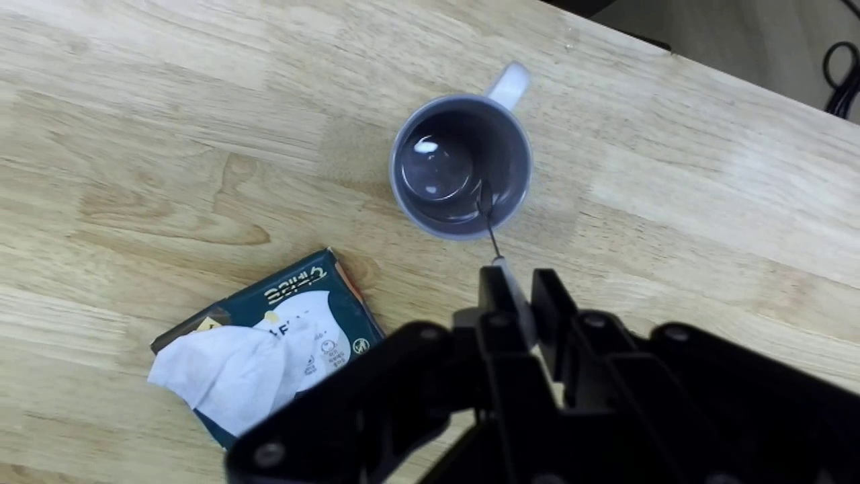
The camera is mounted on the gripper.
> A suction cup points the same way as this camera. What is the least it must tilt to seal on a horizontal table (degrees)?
12
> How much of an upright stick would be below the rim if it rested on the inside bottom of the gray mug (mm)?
121
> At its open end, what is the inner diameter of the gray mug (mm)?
77
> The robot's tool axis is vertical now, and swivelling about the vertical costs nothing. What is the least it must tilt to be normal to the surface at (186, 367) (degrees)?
3
